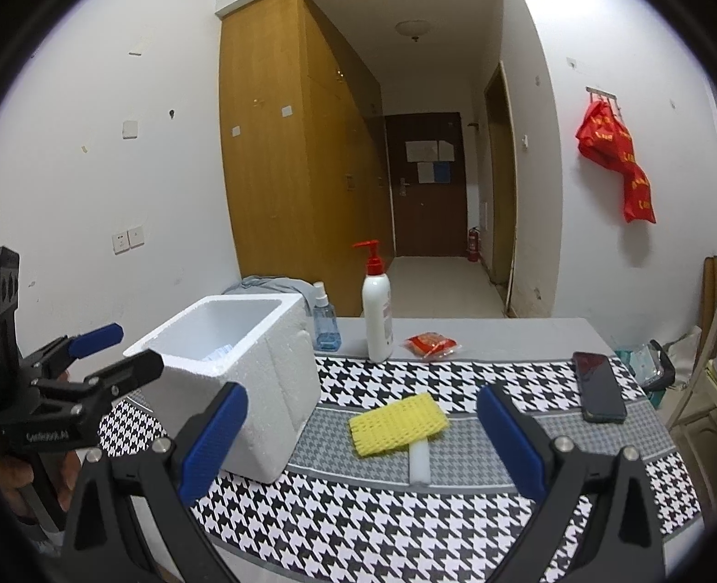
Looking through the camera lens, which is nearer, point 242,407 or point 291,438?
point 242,407

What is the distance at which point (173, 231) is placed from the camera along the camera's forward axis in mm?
1177

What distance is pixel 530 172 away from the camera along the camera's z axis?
1390 millimetres

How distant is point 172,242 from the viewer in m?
1.180

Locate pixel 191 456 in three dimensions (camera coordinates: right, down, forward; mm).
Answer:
(-49, 47, 61)

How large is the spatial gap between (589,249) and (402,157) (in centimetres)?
301.2

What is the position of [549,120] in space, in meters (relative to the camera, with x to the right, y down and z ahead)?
(0.930, -0.856, 0.945)

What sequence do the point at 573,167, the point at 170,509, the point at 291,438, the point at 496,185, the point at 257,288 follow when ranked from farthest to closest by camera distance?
the point at 496,185 > the point at 257,288 > the point at 573,167 > the point at 291,438 > the point at 170,509

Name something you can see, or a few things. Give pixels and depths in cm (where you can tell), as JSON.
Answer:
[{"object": "red packet", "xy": [432, 346], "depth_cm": 45.2}, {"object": "yellow foam net sleeve", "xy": [398, 424]}, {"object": "blue spray bottle", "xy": [325, 325], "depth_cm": 50.2}, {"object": "white foam stick", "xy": [418, 460], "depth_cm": 26.0}, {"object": "black phone", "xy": [599, 387]}, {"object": "white pump bottle", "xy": [377, 313], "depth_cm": 43.1}]

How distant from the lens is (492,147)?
224.7 centimetres

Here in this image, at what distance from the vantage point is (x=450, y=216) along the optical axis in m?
3.625

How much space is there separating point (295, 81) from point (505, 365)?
1.614 metres

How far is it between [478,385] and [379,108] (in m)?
3.680

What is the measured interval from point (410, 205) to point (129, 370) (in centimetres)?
391.0

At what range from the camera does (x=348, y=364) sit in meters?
0.467

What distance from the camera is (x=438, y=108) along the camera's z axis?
3106mm

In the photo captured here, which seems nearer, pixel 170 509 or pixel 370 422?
pixel 170 509

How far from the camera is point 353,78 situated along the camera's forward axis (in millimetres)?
2061
